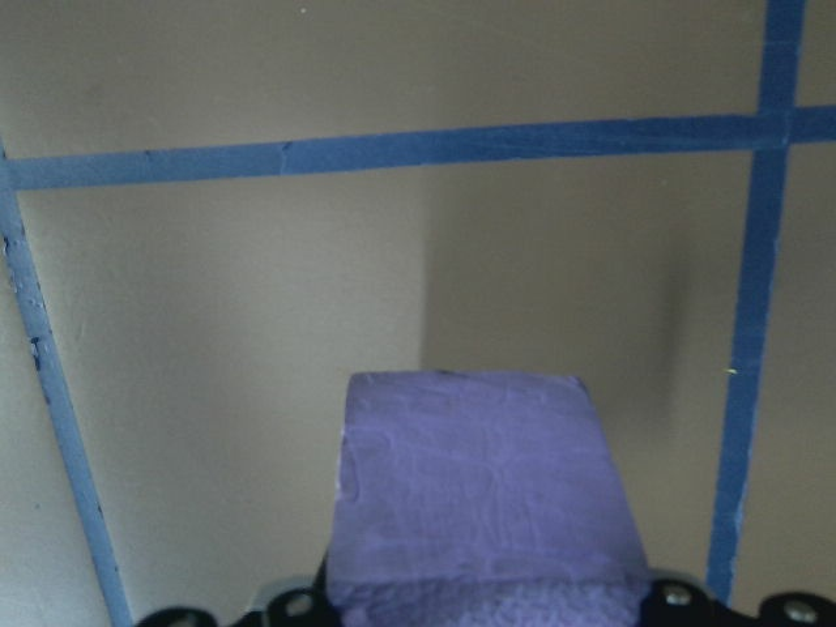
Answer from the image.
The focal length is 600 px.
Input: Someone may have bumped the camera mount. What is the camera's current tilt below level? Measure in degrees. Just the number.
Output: 69
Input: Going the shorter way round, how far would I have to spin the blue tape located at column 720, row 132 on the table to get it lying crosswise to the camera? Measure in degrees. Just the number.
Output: 4
